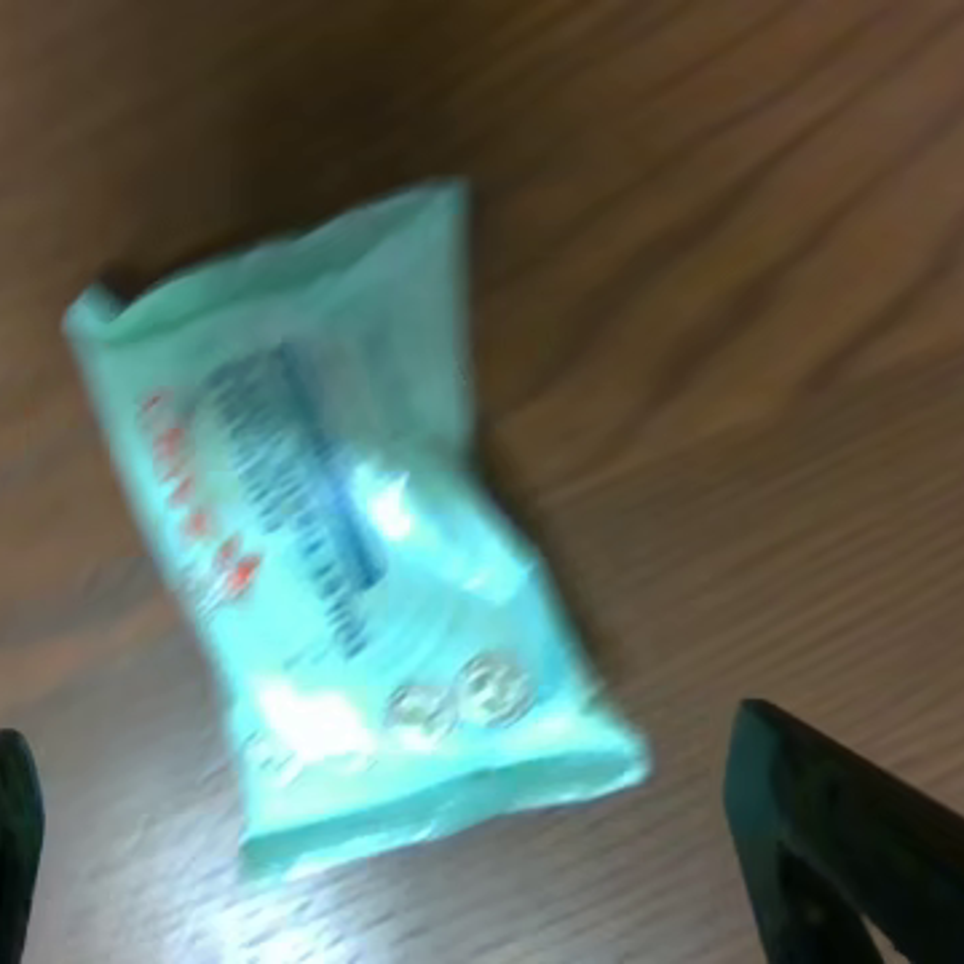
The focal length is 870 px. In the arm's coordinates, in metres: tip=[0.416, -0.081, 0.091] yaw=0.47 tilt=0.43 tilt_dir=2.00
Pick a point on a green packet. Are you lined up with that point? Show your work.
Green packet: at (424, 718)
Going straight down, the gripper lands at: (353, 649)
Offset right in the image ~ 0.015 m
Offset up in the image ~ -0.015 m
Image right, in the arm's axes = (cos(yaw), sin(yaw)) = (cos(0.47), sin(0.47)) = (0.892, 0.453)
Image up, in the arm's axes = (-sin(yaw), cos(yaw)) = (-0.453, 0.892)
Move = offset right * image right + offset up * image up = 0.015 * (0.892, 0.453) + (-0.015) * (-0.453, 0.892) = (0.020, -0.007) m
Goal = tip + move = (0.416, -0.081) + (0.020, -0.007) = (0.436, -0.088) m
Length of the move = sqrt(0.020**2 + (-0.007)**2) = 0.021 m
Lined up (within 0.02 m)? 0.021 >= 0.02, so no
